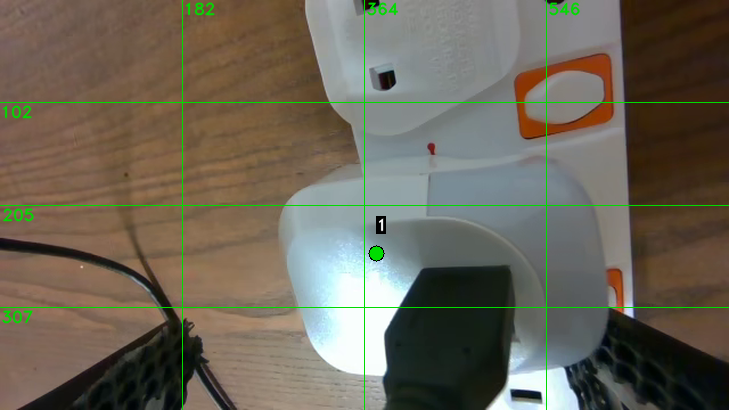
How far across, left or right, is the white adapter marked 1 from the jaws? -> Right by 3 mm.
